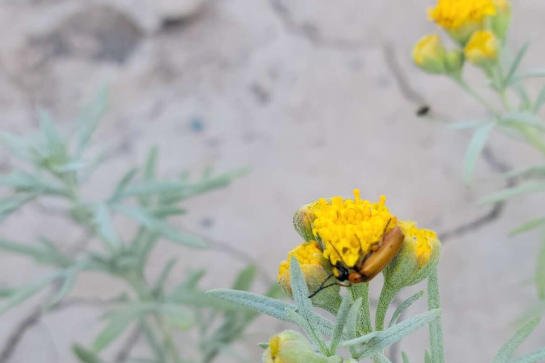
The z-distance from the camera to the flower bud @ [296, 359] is 14.5cm.
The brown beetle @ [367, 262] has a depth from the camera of 14.8cm.
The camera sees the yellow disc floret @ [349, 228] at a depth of 14.8cm.
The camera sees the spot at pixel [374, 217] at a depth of 14.8cm.
